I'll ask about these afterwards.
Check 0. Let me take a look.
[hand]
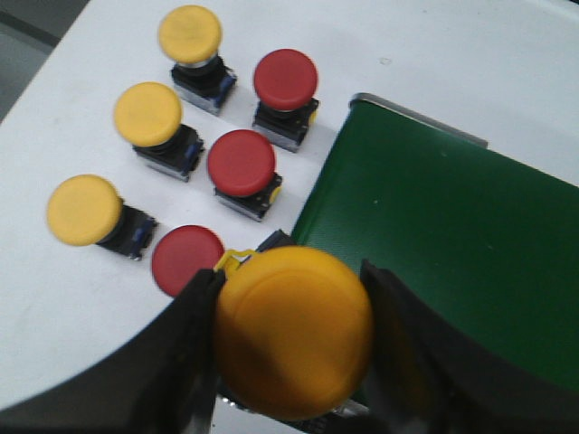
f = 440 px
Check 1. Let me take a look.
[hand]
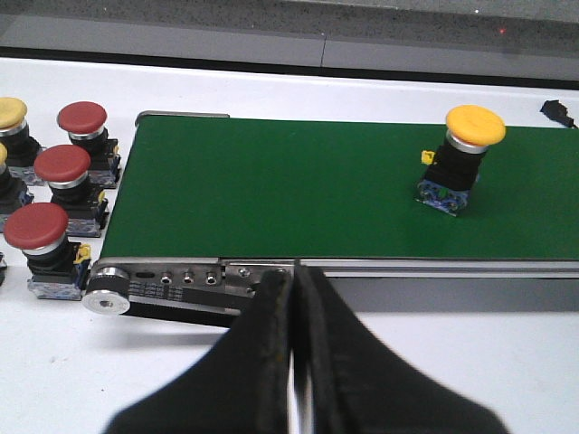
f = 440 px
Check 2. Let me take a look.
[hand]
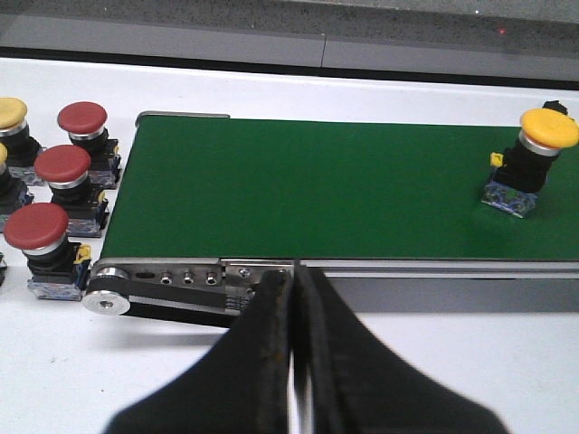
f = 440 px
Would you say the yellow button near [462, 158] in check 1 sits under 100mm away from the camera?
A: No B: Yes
A
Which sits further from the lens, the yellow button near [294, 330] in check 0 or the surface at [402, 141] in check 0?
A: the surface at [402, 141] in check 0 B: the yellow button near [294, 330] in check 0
A
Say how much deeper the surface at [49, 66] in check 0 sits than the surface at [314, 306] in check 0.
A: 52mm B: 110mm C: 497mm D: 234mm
D
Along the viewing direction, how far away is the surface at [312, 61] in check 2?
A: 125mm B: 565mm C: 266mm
B
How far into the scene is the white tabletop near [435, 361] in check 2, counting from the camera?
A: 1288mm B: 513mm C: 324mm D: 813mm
C
